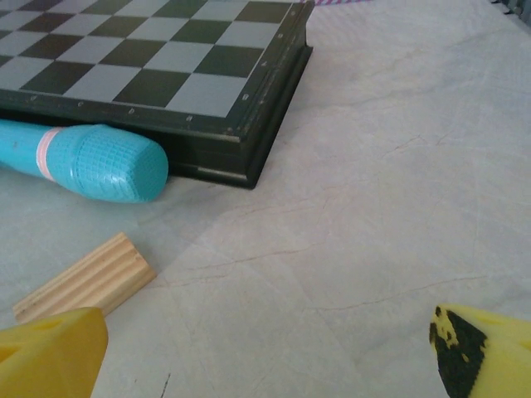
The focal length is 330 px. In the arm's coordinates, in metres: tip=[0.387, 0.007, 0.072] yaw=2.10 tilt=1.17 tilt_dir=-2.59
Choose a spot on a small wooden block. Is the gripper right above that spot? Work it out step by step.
Small wooden block: at (111, 273)
Going straight down, the gripper lands at: (276, 375)
Gap right in the image ≈ -0.079 m
Gap up in the image ≈ 0.043 m
Image right, in the arm's axes = (cos(yaw), sin(yaw)) = (cos(2.10), sin(2.10)) = (-0.505, 0.863)
Image up, in the arm's axes = (-sin(yaw), cos(yaw)) = (-0.863, -0.505)
Move = gap right × image right + gap up × image up = -0.079 × (-0.505, 0.863) + 0.043 × (-0.863, -0.505) = (0.003, -0.090) m
Goal = tip + move = (0.387, 0.007) + (0.003, -0.090) = (0.390, -0.083) m
Length of the move = √(0.003² + (-0.090)²) = 0.090 m
Lined up (within 0.02 m)? 0.090 ≥ 0.02, so no
